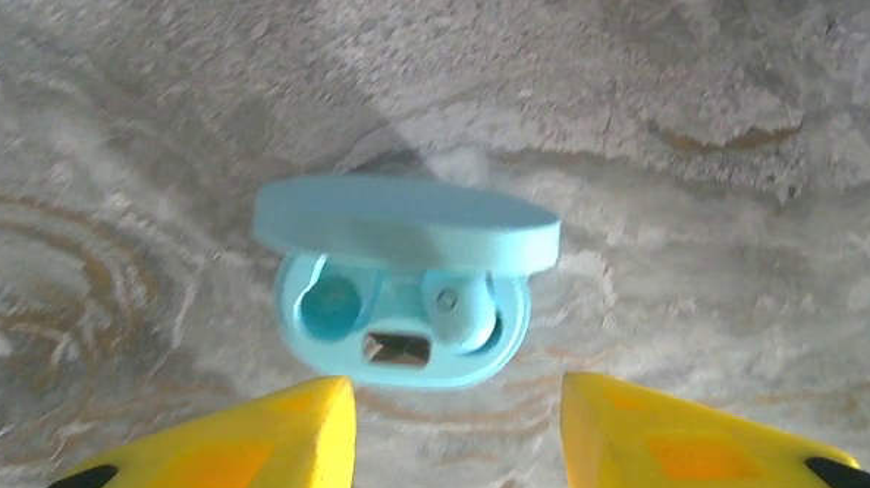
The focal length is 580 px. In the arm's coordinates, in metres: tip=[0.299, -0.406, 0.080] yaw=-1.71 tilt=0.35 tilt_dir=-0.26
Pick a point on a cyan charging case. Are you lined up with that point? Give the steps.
Cyan charging case: pixel (402, 334)
Spot straight below the gripper: (447, 333)
Offset right in the picture ~ -0.011 m
Offset up in the picture ~ -0.003 m
Picture right, in the arm's axes = (cos(yaw), sin(yaw)) = (cos(-1.71), sin(-1.71)) = (-0.139, -0.990)
Picture up, in the arm's axes = (-sin(yaw), cos(yaw)) = (0.990, -0.139)
Move = offset right * picture right + offset up * picture up = -0.011 * (-0.139, -0.990) + (-0.003) * (0.990, -0.139) = (-0.001, 0.011) m
New position = tip + move = (0.299, -0.406) + (-0.001, 0.011) = (0.298, -0.395) m
Length of the move = sqrt((-0.001)**2 + 0.011**2) = 0.011 m
Lined up (within 0.02 m)? 0.011 < 0.02, so yes
